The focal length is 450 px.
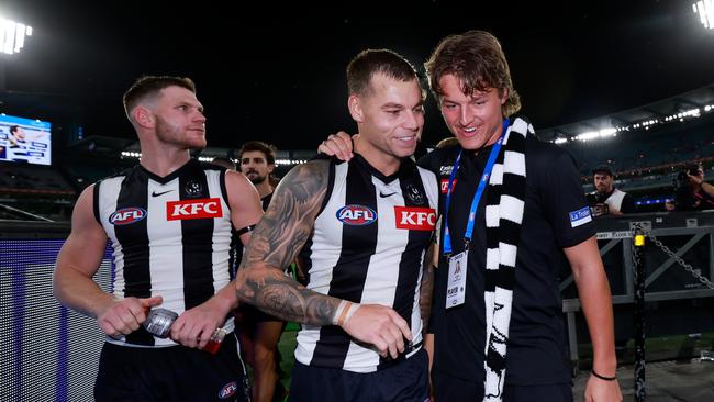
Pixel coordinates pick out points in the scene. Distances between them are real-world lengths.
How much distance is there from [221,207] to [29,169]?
93.8 ft

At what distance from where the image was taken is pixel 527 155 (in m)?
1.81

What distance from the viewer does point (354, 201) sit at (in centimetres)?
178

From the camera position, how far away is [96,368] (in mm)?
2738

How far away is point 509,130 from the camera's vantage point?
1935mm

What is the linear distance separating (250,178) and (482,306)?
361 cm

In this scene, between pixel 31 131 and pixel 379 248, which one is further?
pixel 31 131

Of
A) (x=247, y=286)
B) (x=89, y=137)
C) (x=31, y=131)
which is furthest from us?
(x=89, y=137)

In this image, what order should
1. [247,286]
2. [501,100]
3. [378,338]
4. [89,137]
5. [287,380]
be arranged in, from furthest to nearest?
[89,137] → [287,380] → [501,100] → [247,286] → [378,338]

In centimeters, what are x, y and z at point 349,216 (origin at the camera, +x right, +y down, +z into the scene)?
(-3, 6, 175)

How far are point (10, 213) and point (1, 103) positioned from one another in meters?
10.8

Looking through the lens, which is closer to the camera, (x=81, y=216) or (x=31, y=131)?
(x=81, y=216)

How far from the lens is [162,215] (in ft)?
6.86

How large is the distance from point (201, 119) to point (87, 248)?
0.83 m

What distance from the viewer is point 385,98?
1846 mm

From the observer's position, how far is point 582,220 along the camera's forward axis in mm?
1675

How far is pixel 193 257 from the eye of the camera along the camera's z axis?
82.6 inches

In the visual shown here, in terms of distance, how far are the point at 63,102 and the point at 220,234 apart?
2728cm

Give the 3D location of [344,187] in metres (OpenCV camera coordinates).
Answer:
(-0.05, -0.05, 1.80)

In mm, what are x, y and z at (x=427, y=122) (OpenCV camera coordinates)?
(4327, -4796, 27594)

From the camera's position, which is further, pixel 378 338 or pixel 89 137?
pixel 89 137

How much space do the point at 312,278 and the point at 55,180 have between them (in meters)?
29.0

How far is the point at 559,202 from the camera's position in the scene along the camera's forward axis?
1.70 meters
